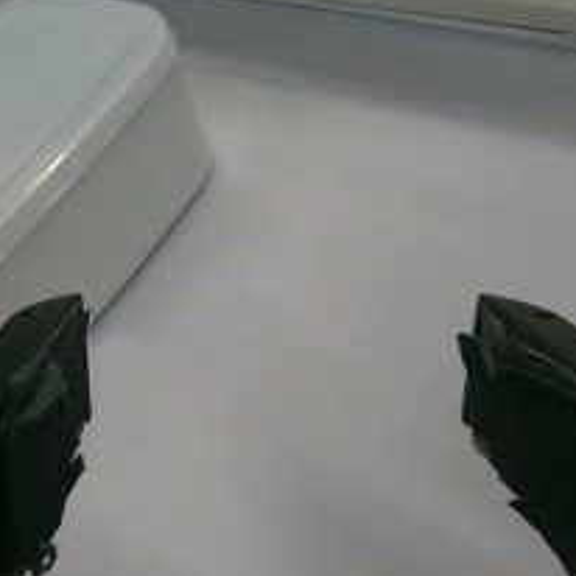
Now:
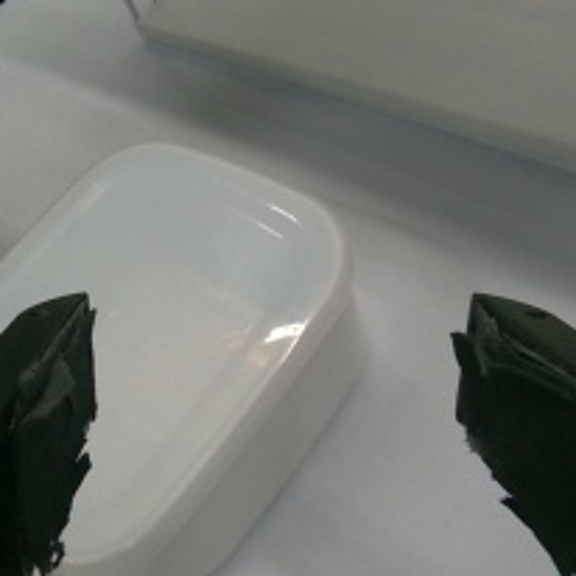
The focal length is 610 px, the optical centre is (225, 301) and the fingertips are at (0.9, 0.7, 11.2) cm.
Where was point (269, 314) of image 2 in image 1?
[99, 84]
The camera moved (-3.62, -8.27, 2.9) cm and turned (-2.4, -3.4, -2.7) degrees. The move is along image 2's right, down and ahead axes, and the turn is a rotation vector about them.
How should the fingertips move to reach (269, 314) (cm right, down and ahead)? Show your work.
In image 1: (99, 84)
Lens distortion: small
With the camera's turn undone = (99, 84) rotated by (2.4, 3.4, 2.7) degrees = (146, 52)
Disparity in y = 52 - 314 = -262 px
Pixels from centre = 52 - 301 = -249 px
Depth = (focal length · move down - pixels from centre · move ahead) / disparity = (610 · (-8.27) - (-249) · 2.9) / (-262) = (-5044.7 - (-722.1)) / (-262) = -4322.6 / (-262) = 16.5 cm
Right of the camera = (x - centre x) · depth / focal length = (269 - 225) · 16.5 / 610 = 1.2 cm
Down from the camera = (y - centre y) · depth / focal length = (314 - 301) · 16.5 / 610 = 0.4 cm
From the fingertips = (right, down, depth) - fingertips = (1.2, 0.4, 16.5) - (0.9, 0.7, 11.2) = (0.3, -0.3, 5.3) cm
Between the fingers? no
